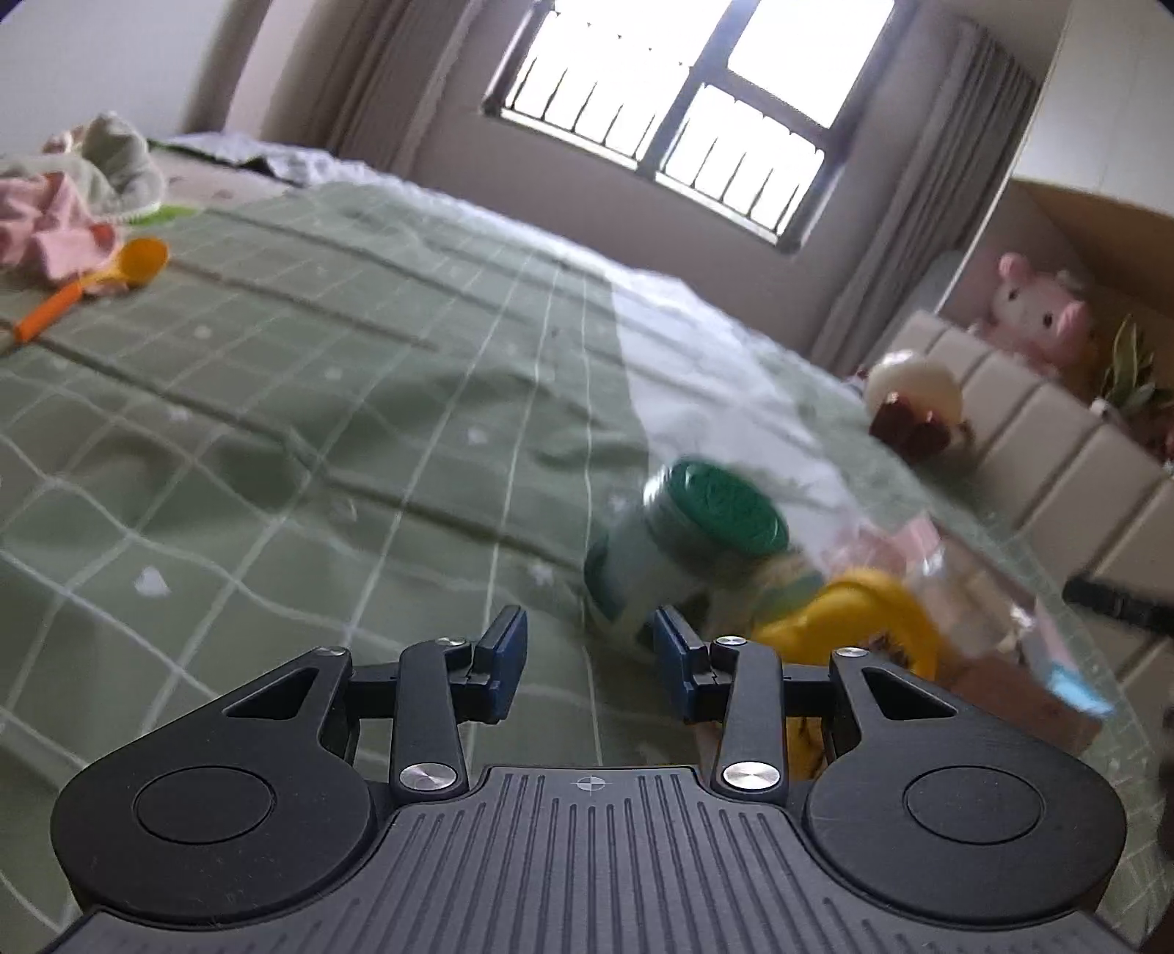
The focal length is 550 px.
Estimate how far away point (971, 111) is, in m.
1.486
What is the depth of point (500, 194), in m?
1.879
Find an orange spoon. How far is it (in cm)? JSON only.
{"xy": [144, 260], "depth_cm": 28.2}
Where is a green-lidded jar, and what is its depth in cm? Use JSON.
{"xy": [698, 528], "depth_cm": 21.7}
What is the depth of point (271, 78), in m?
1.098
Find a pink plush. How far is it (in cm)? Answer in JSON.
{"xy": [1037, 319], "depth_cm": 107.7}
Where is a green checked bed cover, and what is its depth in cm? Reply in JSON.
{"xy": [368, 422], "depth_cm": 28.0}
